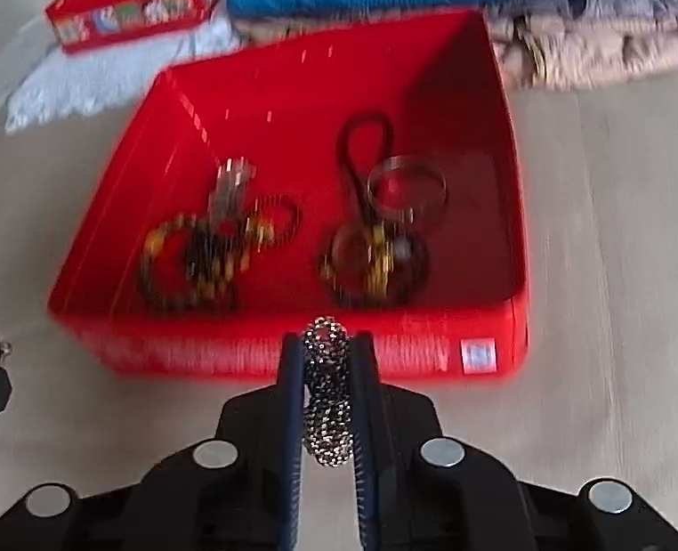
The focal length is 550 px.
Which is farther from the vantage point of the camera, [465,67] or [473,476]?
[465,67]

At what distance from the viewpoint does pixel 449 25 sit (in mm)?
338

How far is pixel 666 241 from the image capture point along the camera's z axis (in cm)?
26.8

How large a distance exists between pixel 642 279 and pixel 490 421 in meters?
0.113

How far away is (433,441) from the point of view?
0.085 m

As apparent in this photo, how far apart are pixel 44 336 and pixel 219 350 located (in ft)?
0.574

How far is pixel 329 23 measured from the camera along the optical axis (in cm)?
43.5

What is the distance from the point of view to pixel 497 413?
0.248 m

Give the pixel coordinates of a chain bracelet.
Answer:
(327, 390)

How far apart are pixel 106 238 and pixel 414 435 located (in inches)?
11.42

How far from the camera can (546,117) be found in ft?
1.123

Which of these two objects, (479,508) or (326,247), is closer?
(479,508)

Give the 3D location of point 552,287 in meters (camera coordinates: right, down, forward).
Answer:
(0.113, 0.009, 0.276)

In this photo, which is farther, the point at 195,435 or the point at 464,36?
the point at 464,36

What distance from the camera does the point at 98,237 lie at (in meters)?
0.318

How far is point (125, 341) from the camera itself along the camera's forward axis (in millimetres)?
273

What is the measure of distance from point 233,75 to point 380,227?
178 millimetres

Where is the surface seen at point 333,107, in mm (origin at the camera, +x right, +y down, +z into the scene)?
(-4, -129, 406)
